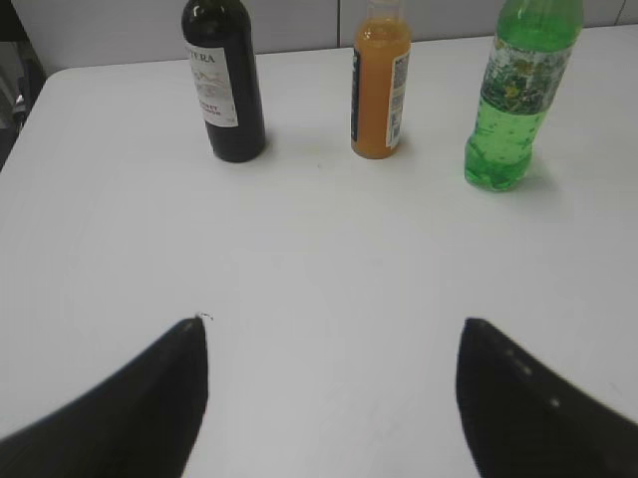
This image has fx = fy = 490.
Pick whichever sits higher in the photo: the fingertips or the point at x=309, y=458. The fingertips.
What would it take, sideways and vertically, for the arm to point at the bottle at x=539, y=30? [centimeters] Right: 14.7 centimetres / up: 7.9 centimetres.
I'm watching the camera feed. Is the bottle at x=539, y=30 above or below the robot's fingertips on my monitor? Above.
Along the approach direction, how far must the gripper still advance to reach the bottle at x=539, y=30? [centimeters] 26.8 centimetres.
